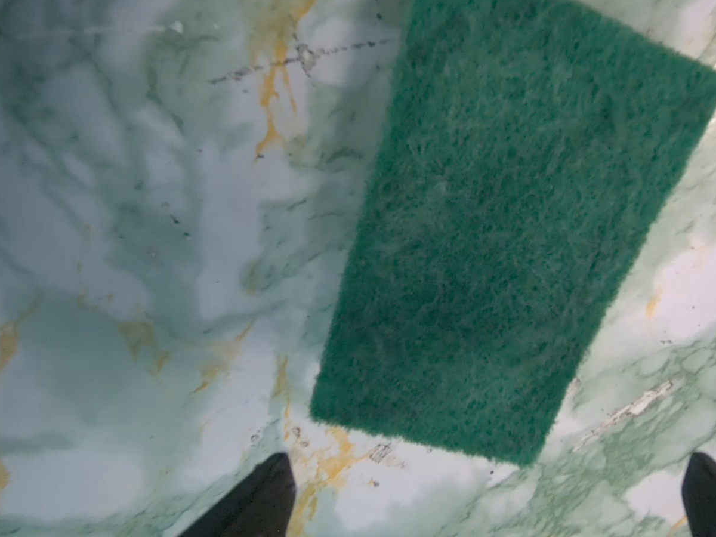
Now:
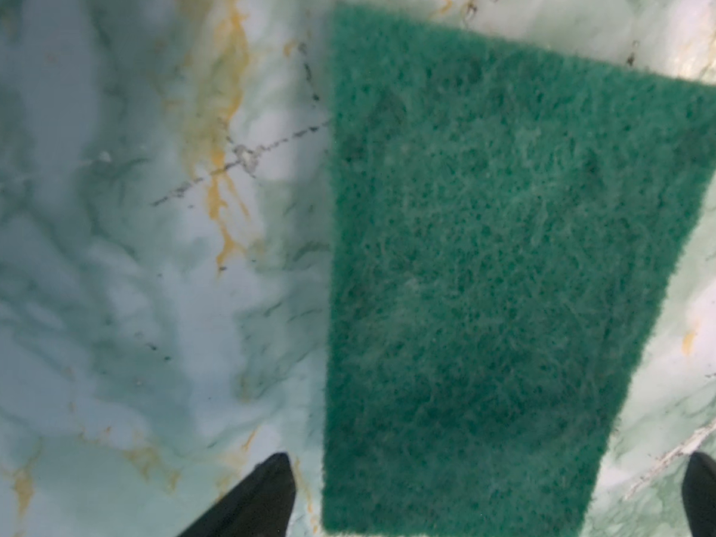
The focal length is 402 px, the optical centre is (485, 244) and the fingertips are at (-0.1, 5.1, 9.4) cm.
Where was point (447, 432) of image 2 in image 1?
[442, 335]
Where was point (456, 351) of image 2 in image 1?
[465, 258]
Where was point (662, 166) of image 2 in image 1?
[661, 124]
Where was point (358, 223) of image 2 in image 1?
[407, 123]
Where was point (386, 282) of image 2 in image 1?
[418, 183]
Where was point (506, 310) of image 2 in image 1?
[514, 228]
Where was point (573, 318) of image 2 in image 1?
[568, 247]
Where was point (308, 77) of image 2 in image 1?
out of view
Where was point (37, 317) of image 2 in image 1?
[71, 168]
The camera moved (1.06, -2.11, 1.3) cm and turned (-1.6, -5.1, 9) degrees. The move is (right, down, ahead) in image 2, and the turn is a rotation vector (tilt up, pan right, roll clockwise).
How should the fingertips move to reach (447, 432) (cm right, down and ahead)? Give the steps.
Match in image 1: (442, 335)
Lens distortion: small
Corrected for the turn = (442, 335) rotated by (1.6, 5.1, -9) degrees = (492, 326)
Parallax in y = 326 - 432 = -106 px
Pixels from centre = 326 - 244 = 82 px
Depth = (focal length * move down - pixels from centre * move ahead) / parallax = (402 * (-2.11) - 82 * 1.3) / (-106) = (-848.22 - 106.6) / (-106) = -954.82 / (-106) = 9.0 cm
Right of the camera ≈ -0.9 cm
Down from the camera ≈ 4.0 cm
Offset = (right, down, depth) - fingertips = (-0.9, 4.0, 9.0) - (-0.1, 5.1, 9.4) = (-0.8, -1.1, -0.4) cm
Between the fingers? maybe
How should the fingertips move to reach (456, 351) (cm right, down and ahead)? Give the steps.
Match in image 1: (465, 258)
Lens distortion: small
Corrected for the turn = (465, 258) rotated by (1.6, 5.1, -9) degrees = (502, 247)
Parallax in y = 247 - 351 = -104 px
Pixels from centre = 247 - 244 = 3 px
Depth = (focal length * move down - pixels from centre * move ahead) / parallax = (402 * (-2.11) - 3 * 1.3) / (-104) = (-848.22 - 3.9) / (-104) = -852.12 / (-104) = 8.2 cm
Right of the camera ≈ -0.6 cm
Down from the camera ≈ 2.0 cm
Offset = (right, down, depth) - fingertips = (-0.6, 2.0, 8.2) - (-0.1, 5.1, 9.4) = (-0.5, -3.1, -1.2) cm
Between the fingers? no
